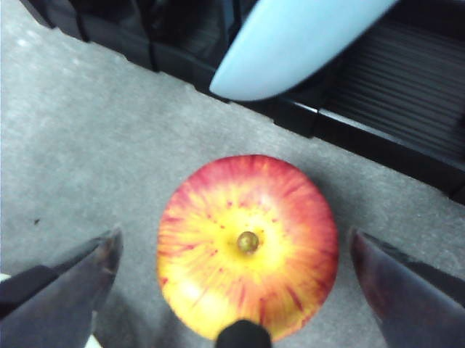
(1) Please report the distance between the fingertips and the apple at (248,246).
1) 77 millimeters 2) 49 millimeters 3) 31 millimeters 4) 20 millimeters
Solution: 3
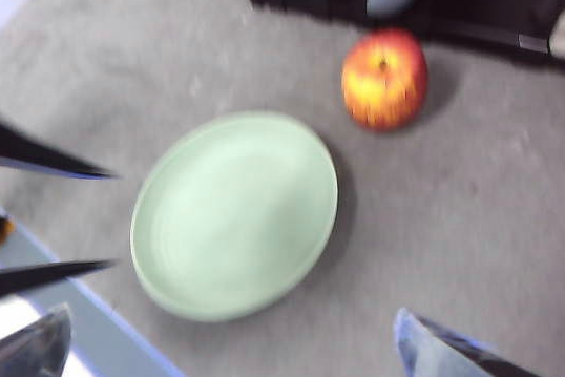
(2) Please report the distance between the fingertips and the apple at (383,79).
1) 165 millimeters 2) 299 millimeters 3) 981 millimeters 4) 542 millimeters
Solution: 2
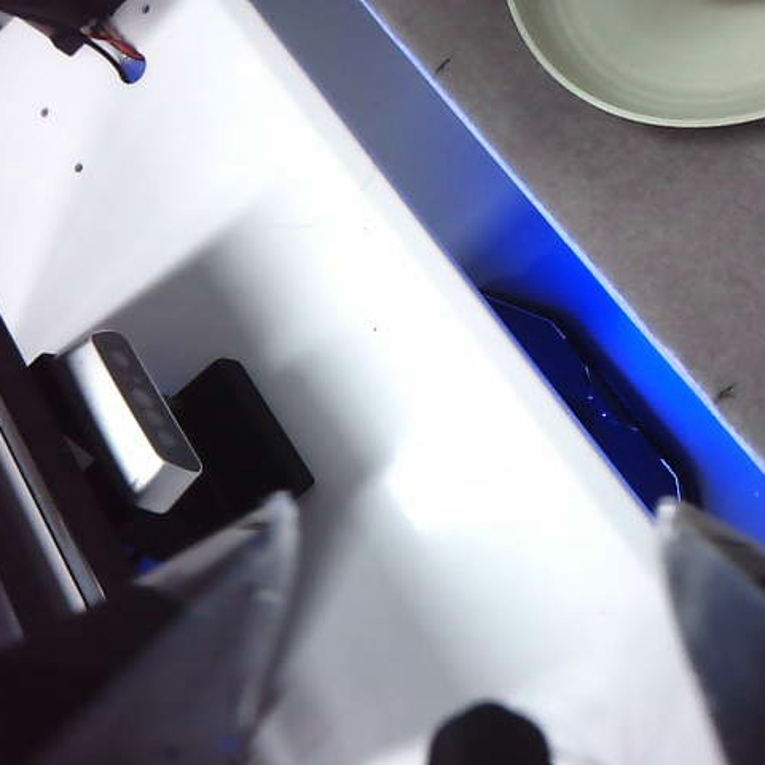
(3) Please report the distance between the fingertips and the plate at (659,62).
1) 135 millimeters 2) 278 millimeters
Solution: 2
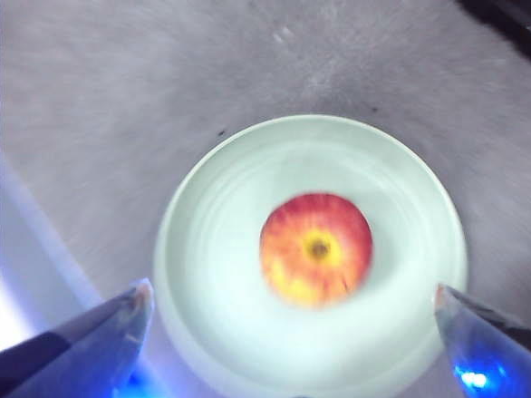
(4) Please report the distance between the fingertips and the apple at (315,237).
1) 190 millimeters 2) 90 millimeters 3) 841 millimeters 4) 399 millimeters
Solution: 2
